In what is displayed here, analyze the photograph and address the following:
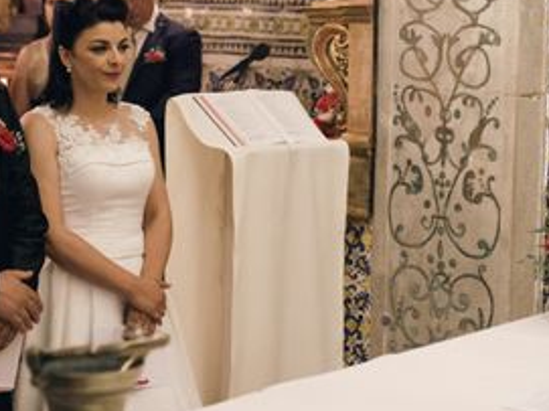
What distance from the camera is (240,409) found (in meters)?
2.86

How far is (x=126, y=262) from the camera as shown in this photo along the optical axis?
4.15 metres

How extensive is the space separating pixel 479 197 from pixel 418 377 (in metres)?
1.52

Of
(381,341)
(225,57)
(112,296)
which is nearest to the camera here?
(112,296)

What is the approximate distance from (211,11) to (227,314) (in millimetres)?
3158

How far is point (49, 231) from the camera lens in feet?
13.1

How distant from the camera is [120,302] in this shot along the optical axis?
4.09 meters

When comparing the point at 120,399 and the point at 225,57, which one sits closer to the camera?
the point at 120,399

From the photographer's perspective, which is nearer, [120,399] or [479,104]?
[120,399]

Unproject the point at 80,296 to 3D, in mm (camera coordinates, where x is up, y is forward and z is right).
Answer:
(-262, 4059, -562)

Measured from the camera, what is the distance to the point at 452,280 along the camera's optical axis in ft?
15.2

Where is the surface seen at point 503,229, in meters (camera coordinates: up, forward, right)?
(-0.08, 4.49, 0.74)

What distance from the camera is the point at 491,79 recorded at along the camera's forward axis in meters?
4.47

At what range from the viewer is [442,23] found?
4571mm

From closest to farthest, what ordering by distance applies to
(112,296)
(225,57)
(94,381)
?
(94,381) < (112,296) < (225,57)

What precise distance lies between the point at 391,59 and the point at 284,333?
102 centimetres

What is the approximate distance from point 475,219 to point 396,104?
0.49 metres

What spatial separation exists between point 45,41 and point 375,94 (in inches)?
70.9

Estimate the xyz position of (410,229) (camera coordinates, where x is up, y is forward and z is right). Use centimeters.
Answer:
(-8, 474, 46)

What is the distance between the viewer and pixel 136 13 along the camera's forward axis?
224 inches

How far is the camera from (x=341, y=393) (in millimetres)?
2981

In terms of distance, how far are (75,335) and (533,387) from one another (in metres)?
1.51
